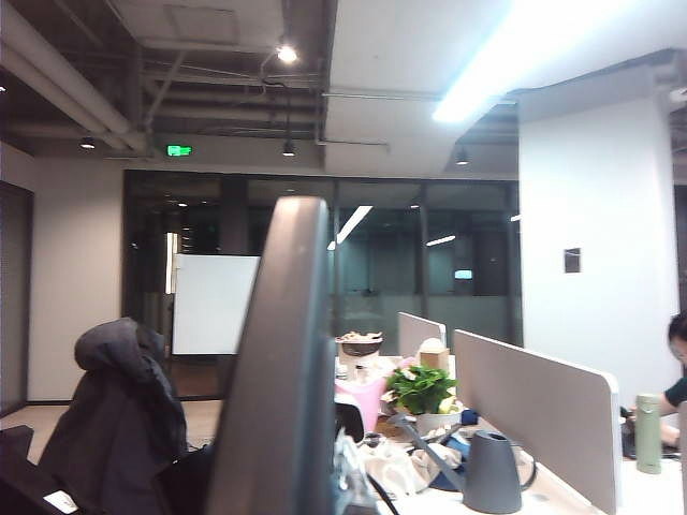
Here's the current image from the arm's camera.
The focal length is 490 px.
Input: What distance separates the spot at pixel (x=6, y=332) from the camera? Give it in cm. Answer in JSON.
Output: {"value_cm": 453.9}
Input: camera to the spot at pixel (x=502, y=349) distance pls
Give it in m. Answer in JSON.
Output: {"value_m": 1.720}
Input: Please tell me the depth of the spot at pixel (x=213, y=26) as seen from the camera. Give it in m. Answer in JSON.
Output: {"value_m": 3.623}
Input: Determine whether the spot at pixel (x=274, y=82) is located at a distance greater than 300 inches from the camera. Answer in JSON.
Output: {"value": false}
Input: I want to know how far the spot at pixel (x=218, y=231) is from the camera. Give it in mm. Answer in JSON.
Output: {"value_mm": 5421}
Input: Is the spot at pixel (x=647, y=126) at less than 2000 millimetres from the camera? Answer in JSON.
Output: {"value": false}
